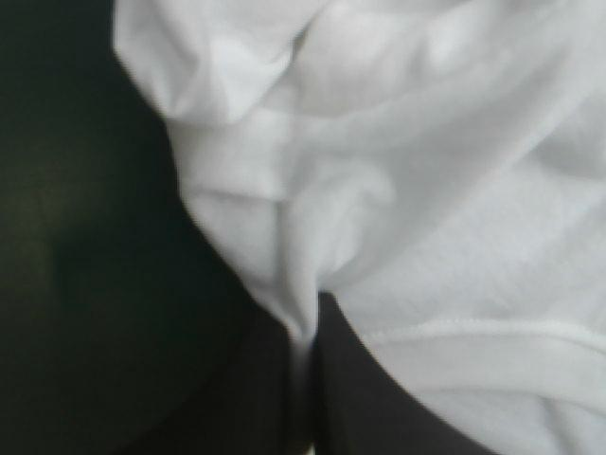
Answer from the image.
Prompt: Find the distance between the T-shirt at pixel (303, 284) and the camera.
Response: I'd say 0.108 m.

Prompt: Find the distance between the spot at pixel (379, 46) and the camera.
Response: I'd say 0.105 m.

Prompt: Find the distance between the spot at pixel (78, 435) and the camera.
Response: I'd say 0.131 m.

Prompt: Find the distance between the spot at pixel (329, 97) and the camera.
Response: I'd say 0.106 m.

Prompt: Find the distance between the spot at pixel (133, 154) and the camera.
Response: I'd say 0.108 m.

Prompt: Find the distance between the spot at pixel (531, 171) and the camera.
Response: I'd say 0.118 m.

